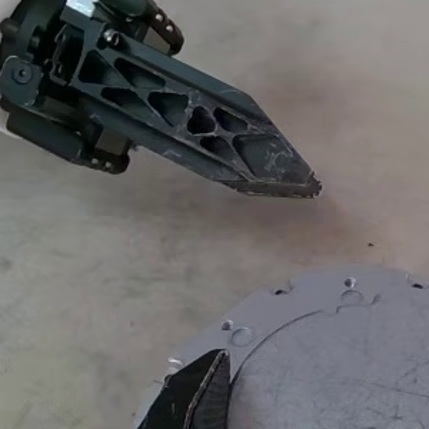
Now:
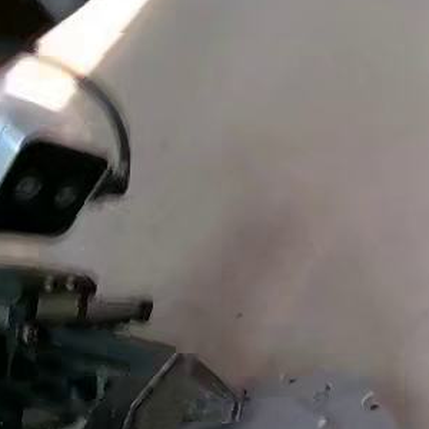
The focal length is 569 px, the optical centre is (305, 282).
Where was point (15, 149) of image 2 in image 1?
out of view
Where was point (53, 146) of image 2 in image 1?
out of view
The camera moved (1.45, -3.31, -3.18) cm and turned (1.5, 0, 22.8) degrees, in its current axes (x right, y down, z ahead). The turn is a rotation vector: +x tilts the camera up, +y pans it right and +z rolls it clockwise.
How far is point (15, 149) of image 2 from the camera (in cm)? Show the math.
Match in image 1: out of view, so can't triangulate
Depth by eye ≈ 17.4 cm
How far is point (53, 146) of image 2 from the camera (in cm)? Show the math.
Match in image 1: out of view, so can't triangulate
Depth by eye ≈ 18.4 cm
